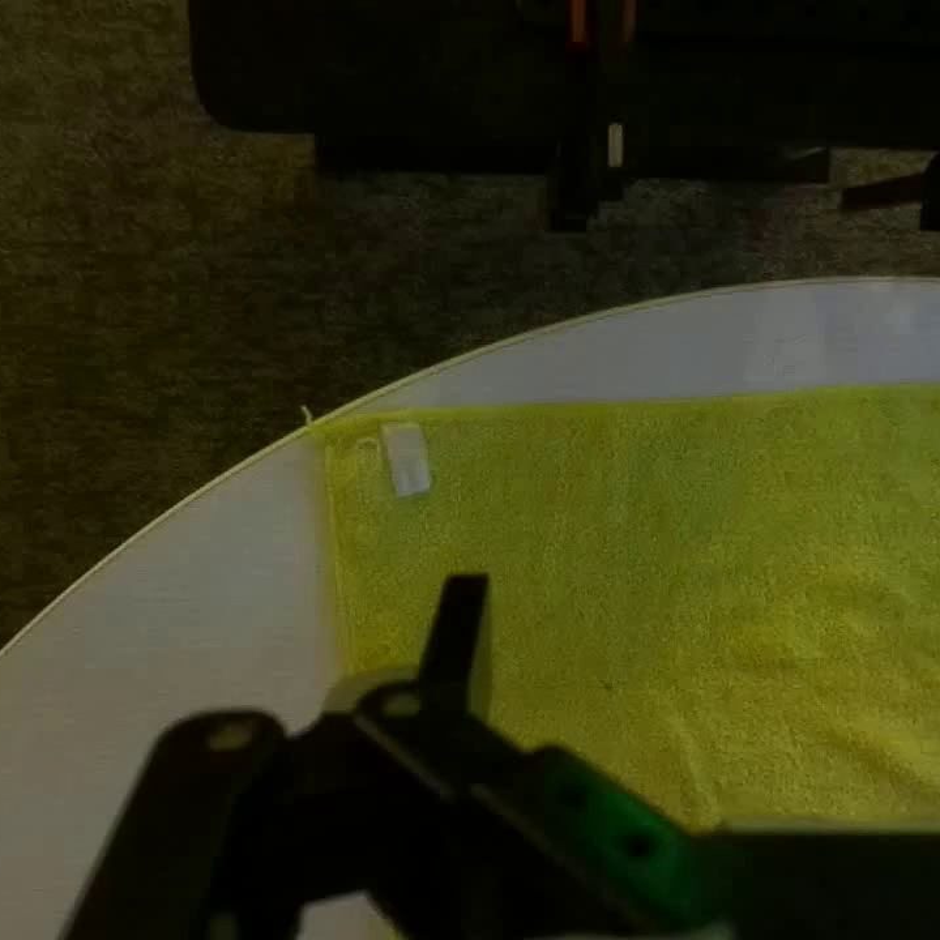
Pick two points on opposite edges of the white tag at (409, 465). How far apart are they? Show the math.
Real span ≈ 3.7 cm
Edges: (399, 425), (416, 492)
Apparent span = √((416 - 399)² + (492 - 425)²) = 69 px
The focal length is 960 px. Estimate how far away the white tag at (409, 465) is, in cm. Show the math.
Distance = focal length × real span / apparent span = 960 × 3.7 / 69 = 51.5 cm
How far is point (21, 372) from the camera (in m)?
1.18
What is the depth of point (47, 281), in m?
1.16
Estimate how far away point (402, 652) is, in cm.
52.4
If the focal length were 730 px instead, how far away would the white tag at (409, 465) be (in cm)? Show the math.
Distance = focal length × real span / apparent span = 730 × 3.7 / 69 = 39.1 cm
